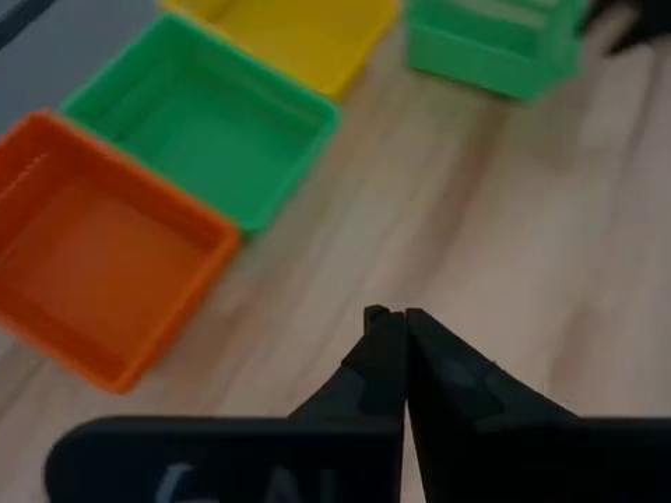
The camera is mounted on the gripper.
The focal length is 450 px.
Operator: Depth estimate for the point at x=13, y=224, please. A rough figure will do. Reply in plain English.
Robot: That's 31 cm.
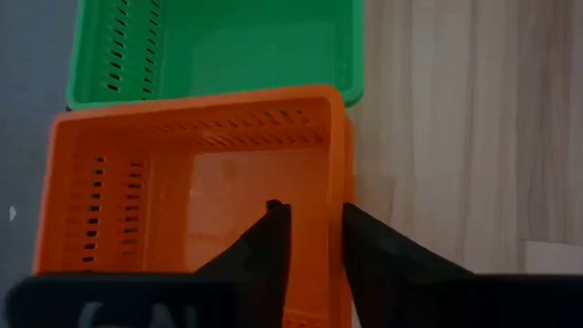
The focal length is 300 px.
Operator: Depth estimate for the point at x=231, y=167, please. A rough figure will do. Reply in plain English.
Robot: That's 18 cm.
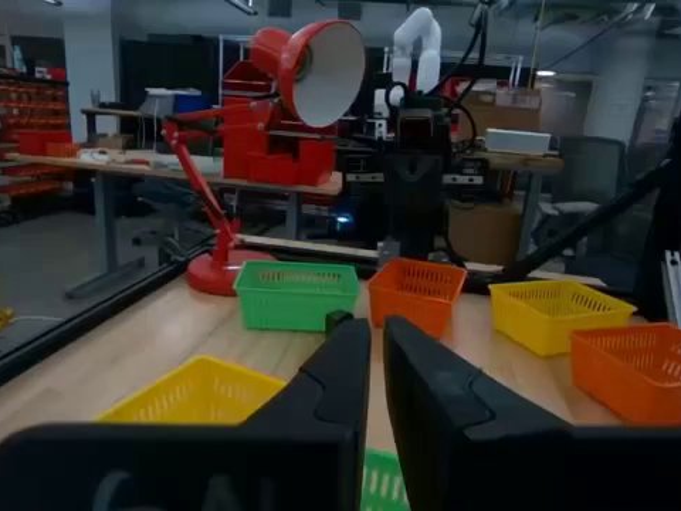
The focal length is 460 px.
Operator: Depth estimate for the point at x=125, y=250, please. A rough figure will do. Reply in plain English.
Robot: That's 336 cm.
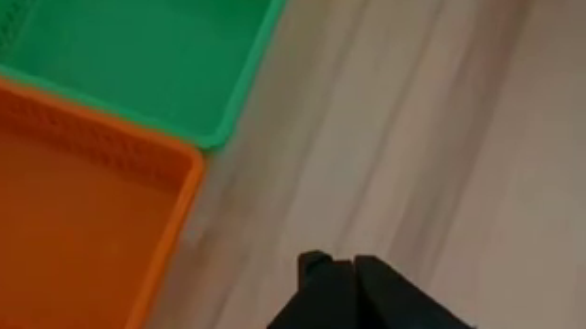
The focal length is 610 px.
Operator: Depth estimate for the point at x=564, y=271, please. A rough figure will do. Reply in plain English.
Robot: That's 31 cm.
